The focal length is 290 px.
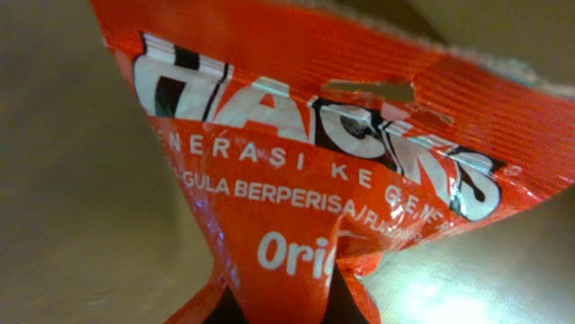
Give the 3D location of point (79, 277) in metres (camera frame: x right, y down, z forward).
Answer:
(-0.170, 0.096, 0.239)

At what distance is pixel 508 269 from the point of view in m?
0.291

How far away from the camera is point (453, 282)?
28.1 cm

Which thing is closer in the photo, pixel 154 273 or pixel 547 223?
pixel 154 273

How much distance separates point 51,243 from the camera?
240mm

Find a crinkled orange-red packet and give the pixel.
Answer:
(305, 181)

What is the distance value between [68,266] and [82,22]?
22.0 cm

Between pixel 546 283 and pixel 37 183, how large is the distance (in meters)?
0.491

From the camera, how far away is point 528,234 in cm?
30.0

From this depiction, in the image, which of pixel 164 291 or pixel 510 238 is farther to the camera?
pixel 510 238

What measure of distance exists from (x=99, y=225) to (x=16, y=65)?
162 mm

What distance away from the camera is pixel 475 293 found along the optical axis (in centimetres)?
28.2

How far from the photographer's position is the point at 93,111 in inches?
10.27

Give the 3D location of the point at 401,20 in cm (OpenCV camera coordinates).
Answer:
(12.8, -15.5, 31.9)

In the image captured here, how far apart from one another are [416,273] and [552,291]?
0.149 metres

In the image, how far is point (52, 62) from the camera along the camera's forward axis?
0.263 m

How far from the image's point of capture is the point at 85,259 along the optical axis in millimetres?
241

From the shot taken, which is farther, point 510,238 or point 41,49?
point 510,238
